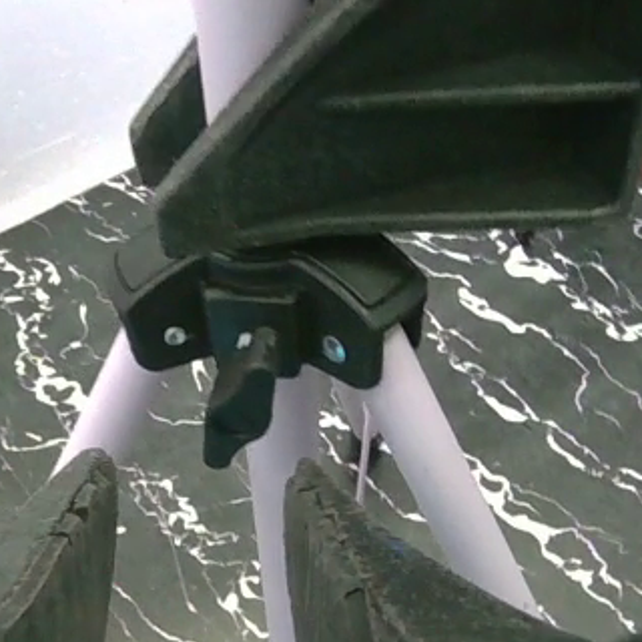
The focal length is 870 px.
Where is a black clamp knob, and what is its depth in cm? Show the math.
Pixel: (247, 372)
Edges: (231, 461), (251, 334)
Apparent size = sqrt((251 - 231)^2 + (461 - 334)^2) = 129 px
Physical size ≈ 2.4 cm
Distance = focal length * physical size / apparent size = 870 * 2.4 / 129 = 16.2 cm
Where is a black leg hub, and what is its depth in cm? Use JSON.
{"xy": [287, 309], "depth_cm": 15.8}
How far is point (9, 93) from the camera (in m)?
0.630
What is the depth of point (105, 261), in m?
0.623
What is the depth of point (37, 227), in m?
0.661
